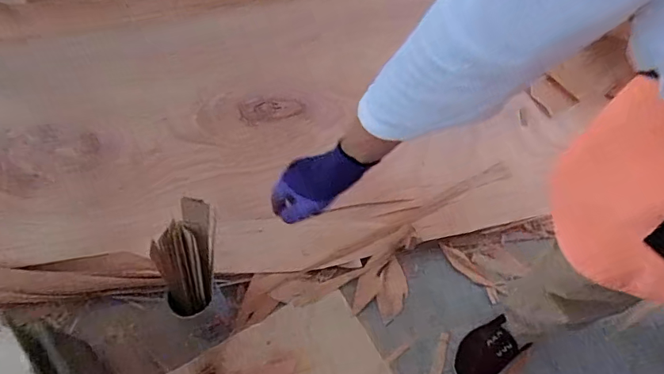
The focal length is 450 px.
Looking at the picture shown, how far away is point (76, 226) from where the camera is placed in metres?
1.070

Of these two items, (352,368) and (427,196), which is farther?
(427,196)

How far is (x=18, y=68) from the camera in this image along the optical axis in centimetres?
124.7

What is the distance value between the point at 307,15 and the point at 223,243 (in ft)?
2.362

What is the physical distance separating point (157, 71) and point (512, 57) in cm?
117.4

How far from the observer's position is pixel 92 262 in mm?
1016

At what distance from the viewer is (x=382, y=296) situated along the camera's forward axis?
103.9 centimetres

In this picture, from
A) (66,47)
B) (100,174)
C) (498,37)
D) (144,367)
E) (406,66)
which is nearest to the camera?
(498,37)

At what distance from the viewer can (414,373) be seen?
97.0cm

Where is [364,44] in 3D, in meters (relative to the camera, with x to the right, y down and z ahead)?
(0.096, -0.414, 1.307)

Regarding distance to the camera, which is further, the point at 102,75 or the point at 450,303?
the point at 102,75

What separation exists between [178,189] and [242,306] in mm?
309

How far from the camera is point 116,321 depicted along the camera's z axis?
1.033 m

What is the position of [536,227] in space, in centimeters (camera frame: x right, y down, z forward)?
(49.4, 9.8, 108.3)

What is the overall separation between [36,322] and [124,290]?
21.6 cm

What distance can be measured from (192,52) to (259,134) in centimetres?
34.6

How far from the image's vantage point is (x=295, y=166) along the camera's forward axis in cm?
54.0

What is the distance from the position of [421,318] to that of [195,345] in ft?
1.656

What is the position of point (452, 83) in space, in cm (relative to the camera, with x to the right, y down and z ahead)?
(9.5, -8.1, 35.2)

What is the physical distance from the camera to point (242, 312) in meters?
1.013

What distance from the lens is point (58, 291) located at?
101.9 centimetres

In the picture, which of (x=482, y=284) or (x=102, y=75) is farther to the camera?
(x=102, y=75)

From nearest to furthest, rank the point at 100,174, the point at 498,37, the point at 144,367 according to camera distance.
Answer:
the point at 498,37
the point at 144,367
the point at 100,174
